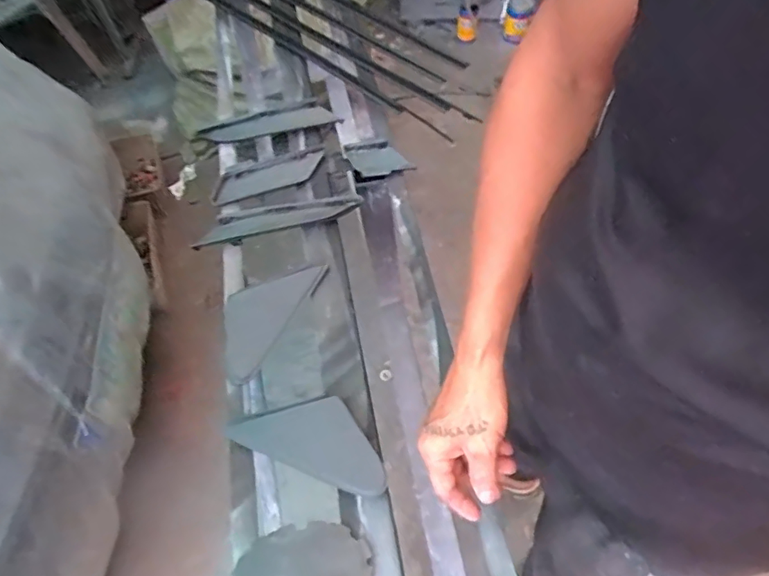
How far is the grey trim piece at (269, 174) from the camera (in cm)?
79.1
